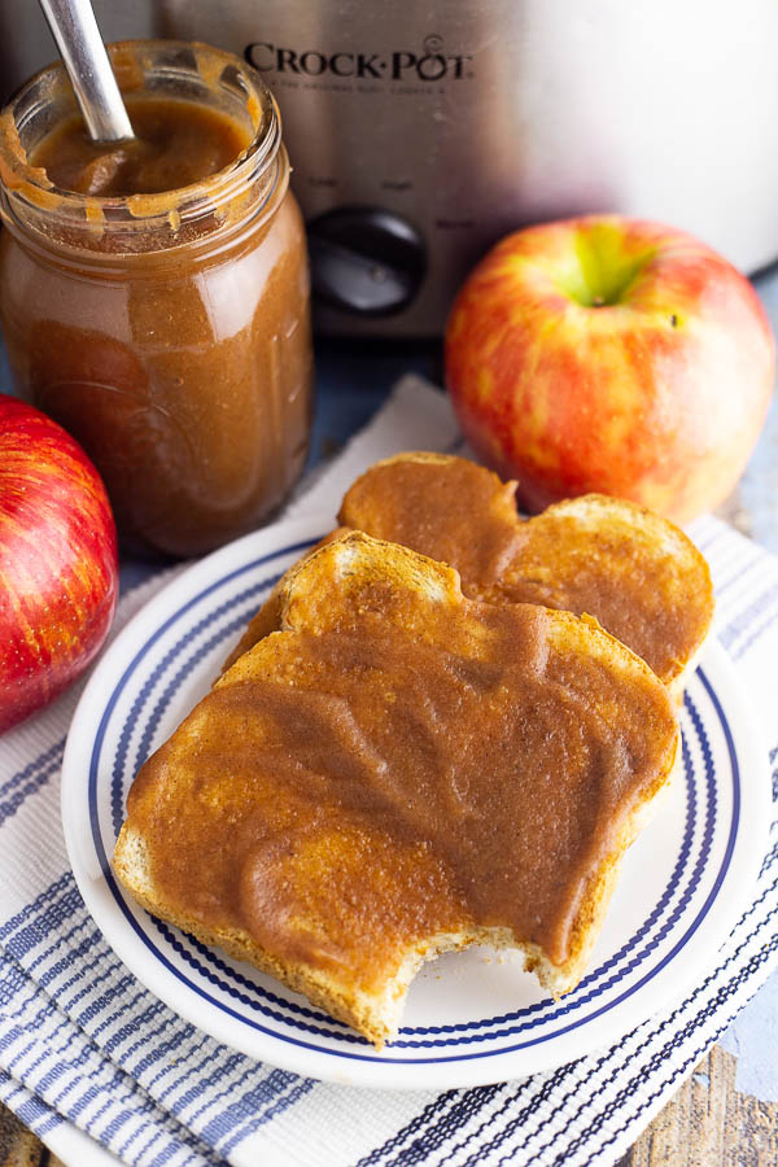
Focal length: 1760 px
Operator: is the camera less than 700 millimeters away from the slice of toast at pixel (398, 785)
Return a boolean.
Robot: True
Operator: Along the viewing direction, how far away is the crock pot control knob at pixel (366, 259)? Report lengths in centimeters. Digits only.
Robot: 52.5
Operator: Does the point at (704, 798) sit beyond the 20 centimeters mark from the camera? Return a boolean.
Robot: True
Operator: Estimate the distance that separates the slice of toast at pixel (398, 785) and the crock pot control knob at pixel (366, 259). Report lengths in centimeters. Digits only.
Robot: 17.9
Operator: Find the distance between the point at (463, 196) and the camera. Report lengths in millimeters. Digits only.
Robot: 513
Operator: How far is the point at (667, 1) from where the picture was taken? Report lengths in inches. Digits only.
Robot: 18.3
